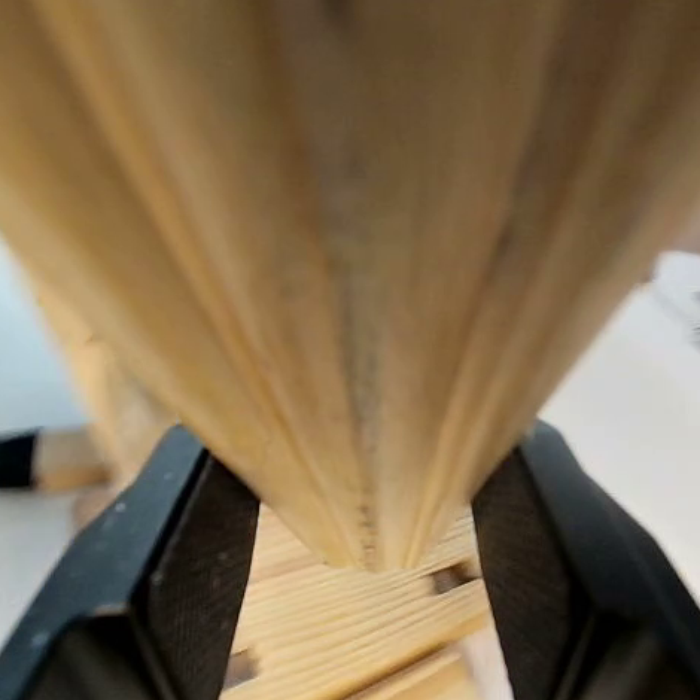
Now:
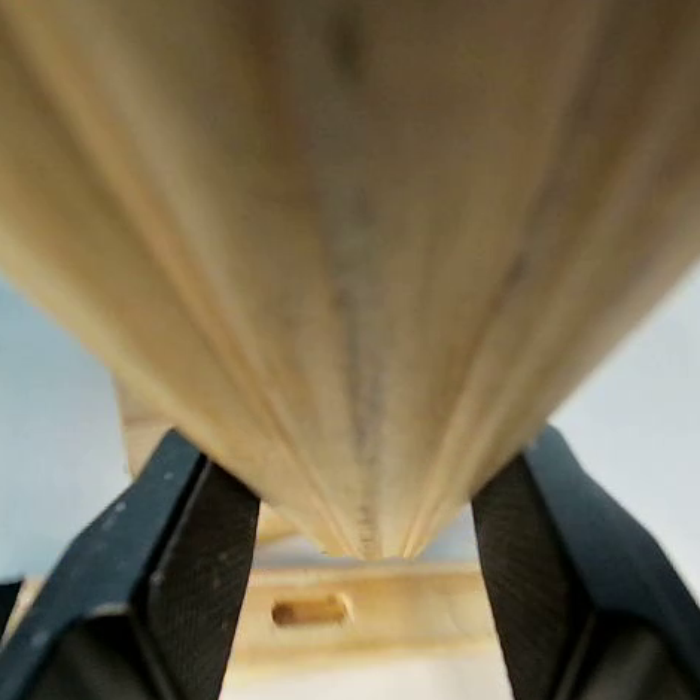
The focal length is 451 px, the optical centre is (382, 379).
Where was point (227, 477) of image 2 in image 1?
on the gripper
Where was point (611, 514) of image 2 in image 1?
on the gripper
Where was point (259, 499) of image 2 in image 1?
on the gripper
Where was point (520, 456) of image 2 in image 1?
on the gripper
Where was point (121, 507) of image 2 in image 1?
on the gripper
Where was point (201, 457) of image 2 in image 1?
on the gripper
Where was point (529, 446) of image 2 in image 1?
on the gripper
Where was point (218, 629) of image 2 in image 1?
on the gripper
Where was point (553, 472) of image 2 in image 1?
on the gripper
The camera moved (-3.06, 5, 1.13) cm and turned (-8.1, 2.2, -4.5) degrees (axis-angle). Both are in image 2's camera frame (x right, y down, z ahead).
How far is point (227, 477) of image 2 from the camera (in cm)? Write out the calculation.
In image 1: it moves with the camera, so can't triangulate
Estimated depth ≈ 7.1 cm
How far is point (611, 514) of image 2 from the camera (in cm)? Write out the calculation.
In image 1: it moves with the camera, so can't triangulate
Estimated depth ≈ 6.2 cm
